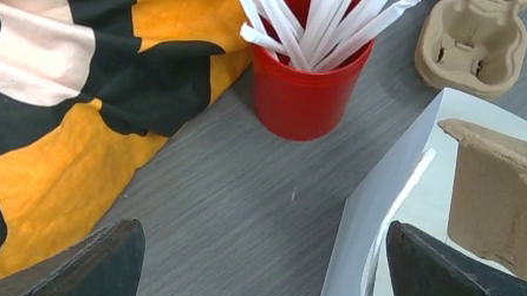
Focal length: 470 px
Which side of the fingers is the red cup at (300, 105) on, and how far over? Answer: Right by 30 mm
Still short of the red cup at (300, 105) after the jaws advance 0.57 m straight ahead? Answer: Nope
